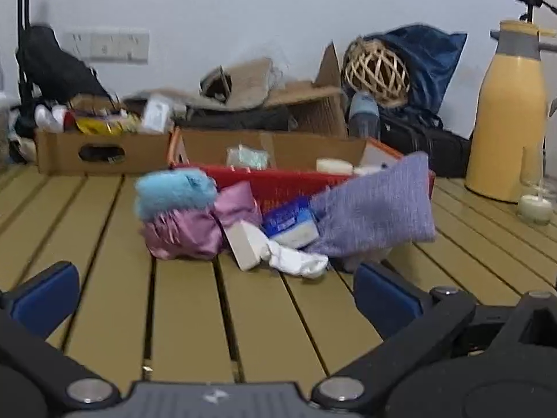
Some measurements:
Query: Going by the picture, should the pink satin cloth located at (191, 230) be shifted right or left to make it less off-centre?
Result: Right.
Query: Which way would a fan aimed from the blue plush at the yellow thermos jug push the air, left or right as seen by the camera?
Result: Right.
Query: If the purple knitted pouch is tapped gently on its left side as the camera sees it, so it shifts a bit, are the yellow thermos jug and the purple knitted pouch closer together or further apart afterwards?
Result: Closer together.
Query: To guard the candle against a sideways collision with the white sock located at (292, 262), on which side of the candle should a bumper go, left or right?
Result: Left.
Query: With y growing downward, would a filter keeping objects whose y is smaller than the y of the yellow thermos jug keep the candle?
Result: No.
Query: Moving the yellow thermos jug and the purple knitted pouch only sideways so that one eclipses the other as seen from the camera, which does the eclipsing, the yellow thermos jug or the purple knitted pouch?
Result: The purple knitted pouch.
